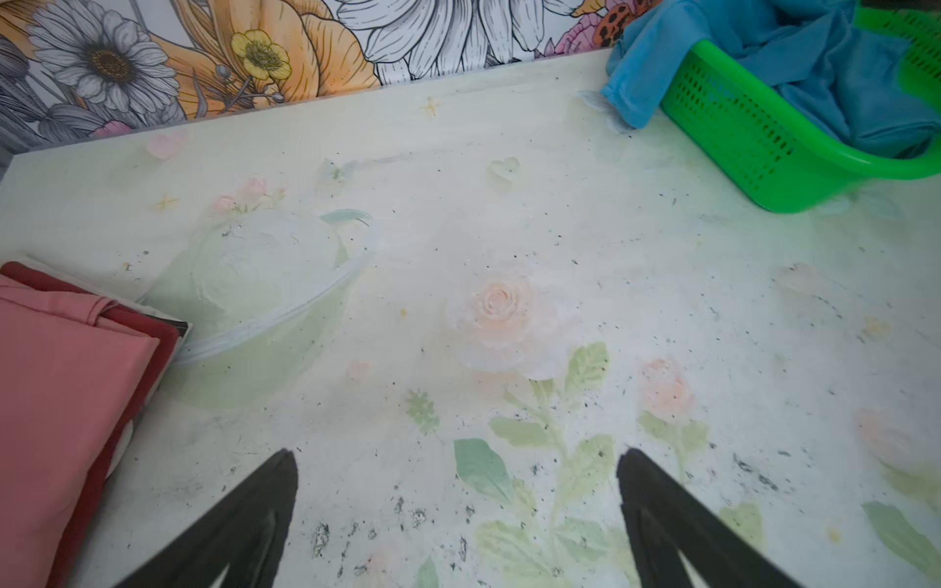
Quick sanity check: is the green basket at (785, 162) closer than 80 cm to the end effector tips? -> Yes.
